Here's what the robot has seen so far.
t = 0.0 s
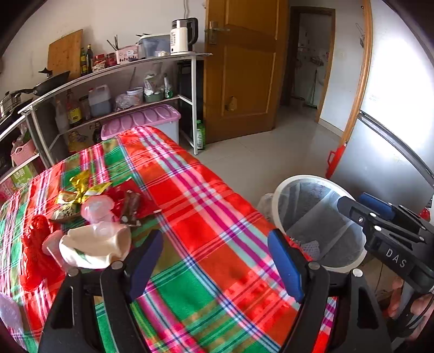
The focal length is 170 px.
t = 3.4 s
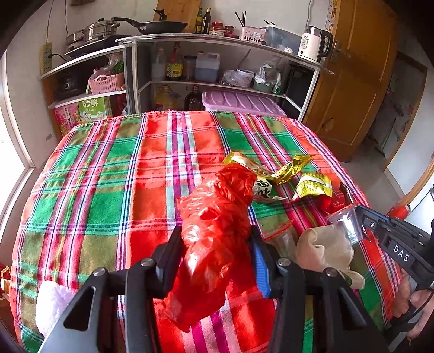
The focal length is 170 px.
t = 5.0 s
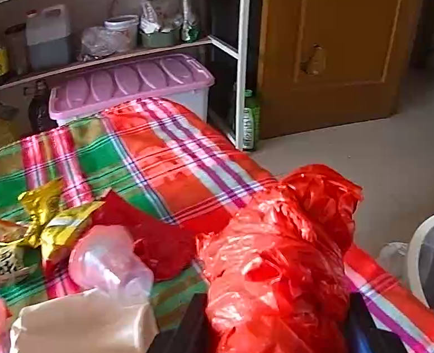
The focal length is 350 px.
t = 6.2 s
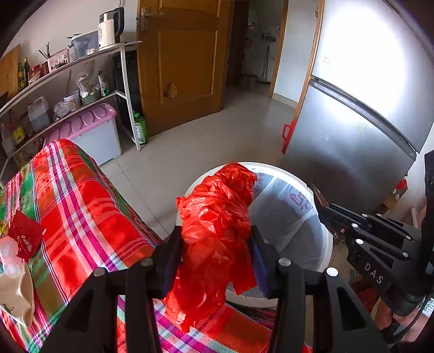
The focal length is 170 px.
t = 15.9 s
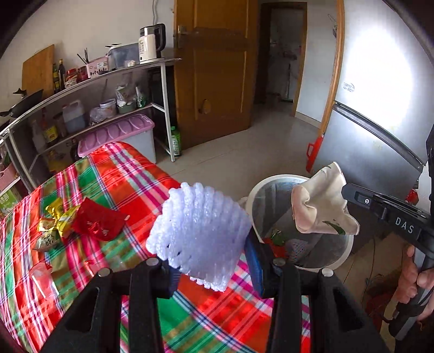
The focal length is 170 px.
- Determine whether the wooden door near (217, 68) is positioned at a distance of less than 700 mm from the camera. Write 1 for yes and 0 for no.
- 0
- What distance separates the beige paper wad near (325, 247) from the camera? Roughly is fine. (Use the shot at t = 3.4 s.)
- 114 mm
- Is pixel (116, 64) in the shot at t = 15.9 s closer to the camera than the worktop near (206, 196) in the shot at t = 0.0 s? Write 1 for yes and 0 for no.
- 0
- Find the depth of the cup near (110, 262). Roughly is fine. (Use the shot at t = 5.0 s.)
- 190 mm
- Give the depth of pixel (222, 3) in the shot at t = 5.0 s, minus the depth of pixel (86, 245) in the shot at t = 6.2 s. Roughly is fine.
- 1053 mm
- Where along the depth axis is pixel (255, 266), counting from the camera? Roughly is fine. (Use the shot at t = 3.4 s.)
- 86 mm
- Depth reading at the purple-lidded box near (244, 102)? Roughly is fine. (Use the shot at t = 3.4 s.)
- 949 mm
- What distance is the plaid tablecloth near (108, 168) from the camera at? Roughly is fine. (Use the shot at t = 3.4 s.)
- 192 mm
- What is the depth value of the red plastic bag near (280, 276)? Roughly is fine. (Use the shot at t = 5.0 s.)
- 88 mm
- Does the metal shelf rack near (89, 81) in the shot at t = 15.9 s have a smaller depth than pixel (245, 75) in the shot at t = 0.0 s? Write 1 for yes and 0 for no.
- 1
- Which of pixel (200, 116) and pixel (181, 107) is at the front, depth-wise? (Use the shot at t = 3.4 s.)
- pixel (200, 116)
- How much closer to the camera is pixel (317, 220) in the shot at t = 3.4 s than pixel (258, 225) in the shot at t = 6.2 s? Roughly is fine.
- 180 mm
